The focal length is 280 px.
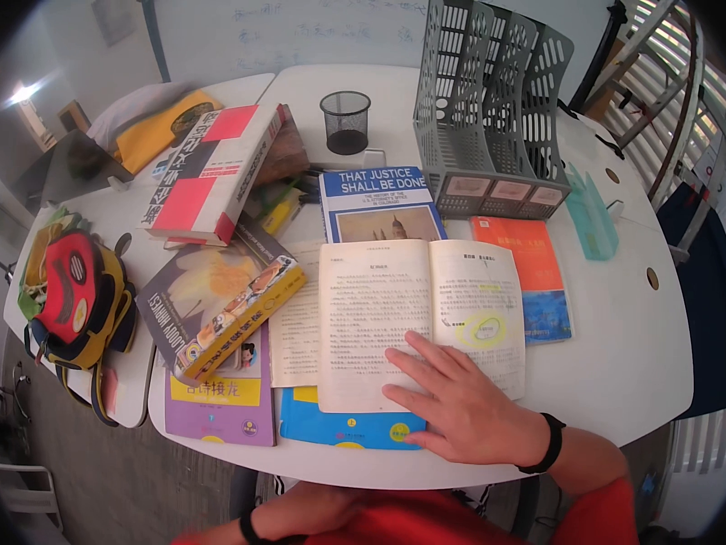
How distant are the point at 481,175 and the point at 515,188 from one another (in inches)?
2.72

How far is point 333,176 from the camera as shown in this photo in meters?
0.421

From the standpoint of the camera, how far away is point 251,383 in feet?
1.041

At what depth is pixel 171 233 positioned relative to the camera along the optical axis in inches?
12.27

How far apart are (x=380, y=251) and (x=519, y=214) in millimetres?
276

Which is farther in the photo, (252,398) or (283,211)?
(283,211)

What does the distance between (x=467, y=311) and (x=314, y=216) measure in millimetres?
281

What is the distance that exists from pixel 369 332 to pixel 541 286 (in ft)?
0.946

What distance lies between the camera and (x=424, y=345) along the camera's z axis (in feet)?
0.967

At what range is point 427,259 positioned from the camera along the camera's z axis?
33.9 cm

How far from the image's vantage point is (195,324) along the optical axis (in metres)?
0.293

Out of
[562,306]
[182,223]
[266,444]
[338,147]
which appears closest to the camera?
[266,444]

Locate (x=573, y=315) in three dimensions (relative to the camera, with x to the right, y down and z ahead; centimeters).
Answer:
(33.5, 6.5, 34.7)

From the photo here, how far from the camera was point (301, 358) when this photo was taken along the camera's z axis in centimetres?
32.6

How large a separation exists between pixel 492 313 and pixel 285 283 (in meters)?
0.261

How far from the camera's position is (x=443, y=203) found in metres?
0.406

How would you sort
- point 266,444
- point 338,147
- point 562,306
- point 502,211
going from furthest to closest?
point 338,147 → point 502,211 → point 562,306 → point 266,444

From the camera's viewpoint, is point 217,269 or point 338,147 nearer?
point 217,269

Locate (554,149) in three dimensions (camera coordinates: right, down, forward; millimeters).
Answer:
(347, -225, 380)

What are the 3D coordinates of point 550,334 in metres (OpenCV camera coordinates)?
(0.277, 0.089, 0.337)

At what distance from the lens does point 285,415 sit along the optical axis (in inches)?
11.85

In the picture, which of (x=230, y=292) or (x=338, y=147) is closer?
(x=230, y=292)

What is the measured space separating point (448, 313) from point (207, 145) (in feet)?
1.484
